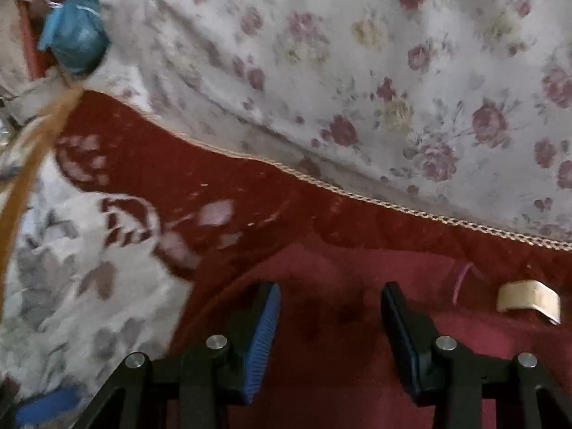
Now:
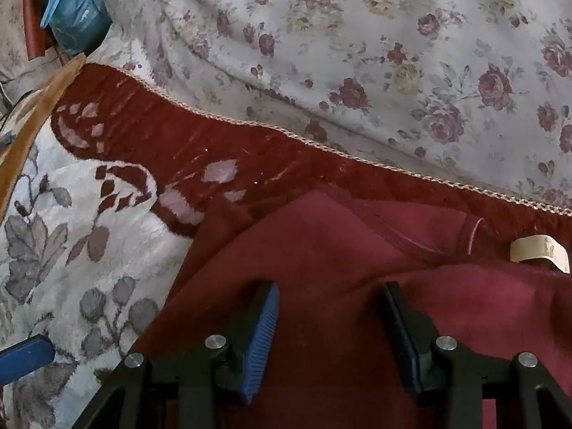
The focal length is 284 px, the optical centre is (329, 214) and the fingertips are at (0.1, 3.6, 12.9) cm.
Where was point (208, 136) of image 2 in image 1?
[205, 171]
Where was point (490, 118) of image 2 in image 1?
[484, 156]
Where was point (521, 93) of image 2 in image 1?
[517, 129]
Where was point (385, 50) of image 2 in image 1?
[374, 85]
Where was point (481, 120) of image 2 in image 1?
[475, 158]
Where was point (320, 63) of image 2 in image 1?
[309, 99]
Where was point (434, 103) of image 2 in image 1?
[425, 142]
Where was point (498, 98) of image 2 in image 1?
[493, 135]
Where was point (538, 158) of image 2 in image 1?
[534, 196]
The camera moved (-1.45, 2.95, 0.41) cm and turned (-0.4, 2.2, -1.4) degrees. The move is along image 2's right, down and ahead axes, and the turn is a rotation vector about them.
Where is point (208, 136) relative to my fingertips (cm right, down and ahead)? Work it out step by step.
Match in image 1: (205, 171)
Lens distortion: too large to triangulate
Depth by eye ≈ 26.9 cm
Right of the camera ≈ -12.6 cm
Down from the camera ≈ -8.1 cm
From the fingertips = (right, down, depth) − fingertips = (-12.6, -8.1, 26.9) − (0.1, 3.6, 12.9) = (-12.7, -11.7, 14.0) cm
If I closed now, would that point be between the fingertips? no
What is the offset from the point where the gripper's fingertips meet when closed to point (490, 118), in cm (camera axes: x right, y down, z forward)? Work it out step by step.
Match in image 1: (484, 156)
Lens distortion: too large to triangulate
Depth by eye ≈ 16.9 cm
Right of the camera ≈ 11.4 cm
Down from the camera ≈ -6.7 cm
From the fingertips = (right, down, depth) − fingertips = (11.4, -6.7, 16.9) − (0.1, 3.6, 12.9) = (11.3, -10.3, 4.0) cm
If I closed now, would that point be between the fingertips? no
